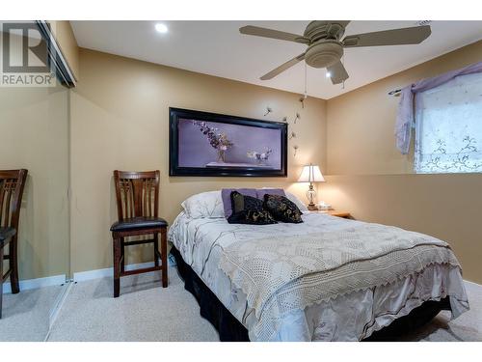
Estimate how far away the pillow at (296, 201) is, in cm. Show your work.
Endpoints: (286, 191), (307, 211)
True size ≈ 37.7 cm
Apparent size = √((307 - 286)² + (211 - 191)²) = 29 px
Focal length ≈ 230 px
Depth = focal length × true size / apparent size = 230 × 37.7 / 29 = 299.0 cm
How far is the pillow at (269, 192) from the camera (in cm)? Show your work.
Endpoints: (256, 194), (284, 191)
True size ≈ 35.1 cm
Apparent size = √((284 - 256)² + (194 - 191)²) = 28 px
Depth = focal length × true size / apparent size = 230 × 35.1 / 28 = 288.3 cm
